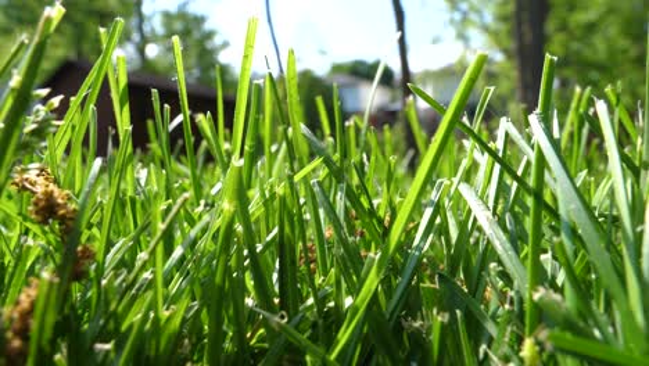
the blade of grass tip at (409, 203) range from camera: 9.2 inches
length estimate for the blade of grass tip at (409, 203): 3.0 inches
